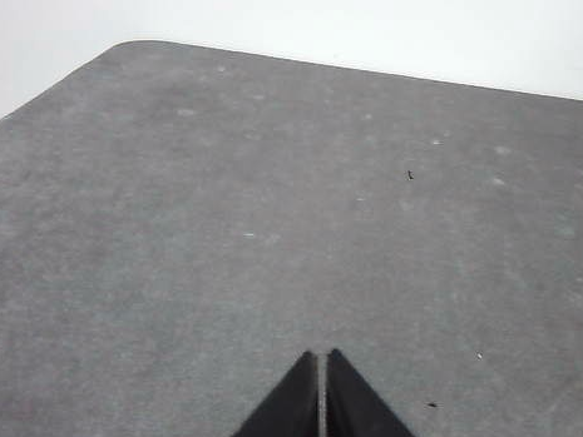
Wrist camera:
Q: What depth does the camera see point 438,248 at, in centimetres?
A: 39.0 centimetres
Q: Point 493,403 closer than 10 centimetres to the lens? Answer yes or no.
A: No
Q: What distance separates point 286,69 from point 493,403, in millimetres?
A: 521 millimetres
